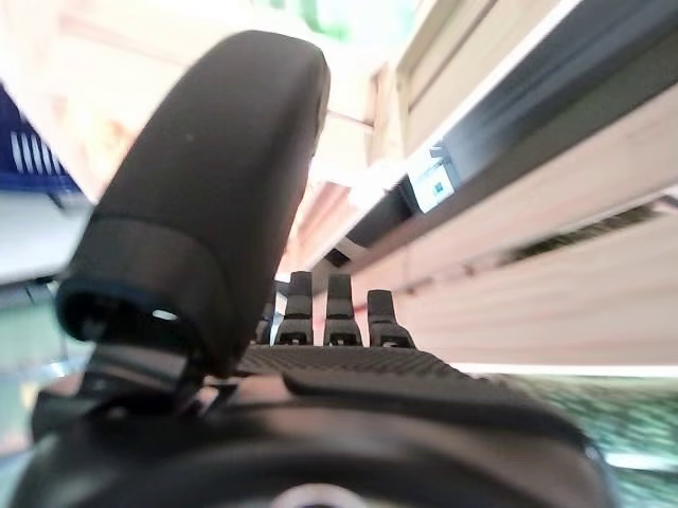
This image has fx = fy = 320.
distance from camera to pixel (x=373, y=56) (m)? about 0.323 m
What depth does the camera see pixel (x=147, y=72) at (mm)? about 304 mm
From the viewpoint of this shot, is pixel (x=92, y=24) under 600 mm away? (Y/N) Y
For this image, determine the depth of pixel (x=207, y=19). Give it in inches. about 12.3 in
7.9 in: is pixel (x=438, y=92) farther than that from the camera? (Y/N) Y
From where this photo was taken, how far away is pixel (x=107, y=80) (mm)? about 292 mm
